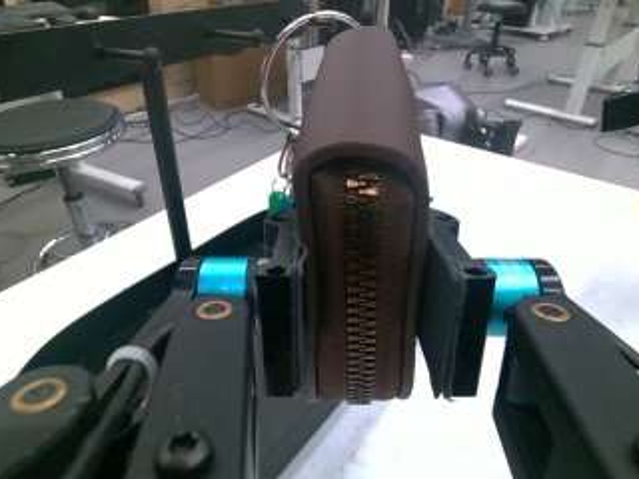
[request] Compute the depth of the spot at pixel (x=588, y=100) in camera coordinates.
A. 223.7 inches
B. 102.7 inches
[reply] B. 102.7 inches
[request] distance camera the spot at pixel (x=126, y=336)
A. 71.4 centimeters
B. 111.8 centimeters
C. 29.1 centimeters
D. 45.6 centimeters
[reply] C. 29.1 centimeters
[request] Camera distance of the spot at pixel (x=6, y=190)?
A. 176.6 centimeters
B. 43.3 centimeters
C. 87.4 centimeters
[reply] A. 176.6 centimeters
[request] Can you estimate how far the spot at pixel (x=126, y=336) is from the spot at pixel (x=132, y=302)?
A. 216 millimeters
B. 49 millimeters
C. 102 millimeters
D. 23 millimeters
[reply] D. 23 millimeters
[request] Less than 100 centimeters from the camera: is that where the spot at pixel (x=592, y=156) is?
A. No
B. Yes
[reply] A. No
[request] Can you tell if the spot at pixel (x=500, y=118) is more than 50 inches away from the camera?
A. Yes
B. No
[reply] A. Yes
